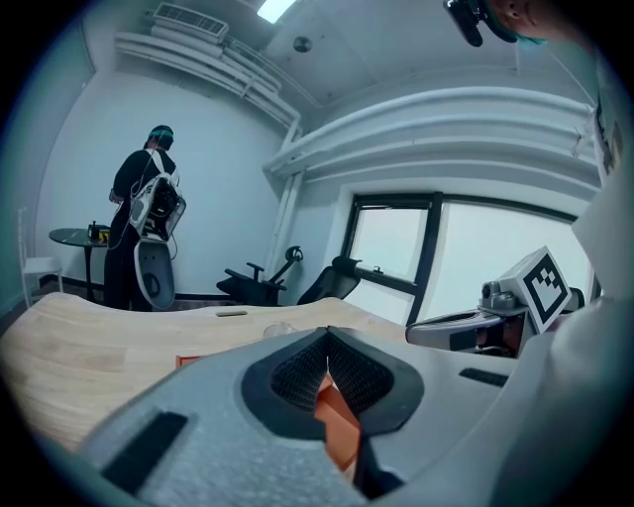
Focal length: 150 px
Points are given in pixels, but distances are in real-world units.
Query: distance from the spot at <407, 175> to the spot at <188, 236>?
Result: ~233 centimetres
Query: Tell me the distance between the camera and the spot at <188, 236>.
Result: ~139 centimetres
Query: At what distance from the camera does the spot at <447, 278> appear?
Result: ~103 centimetres
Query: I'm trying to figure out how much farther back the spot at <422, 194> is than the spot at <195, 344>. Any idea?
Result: ~93 centimetres
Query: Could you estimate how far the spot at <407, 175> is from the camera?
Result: ~109 centimetres
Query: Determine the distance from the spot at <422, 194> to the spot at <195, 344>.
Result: ~176 centimetres
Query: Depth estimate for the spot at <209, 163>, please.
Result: ~139 centimetres
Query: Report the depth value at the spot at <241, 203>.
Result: ~179 centimetres
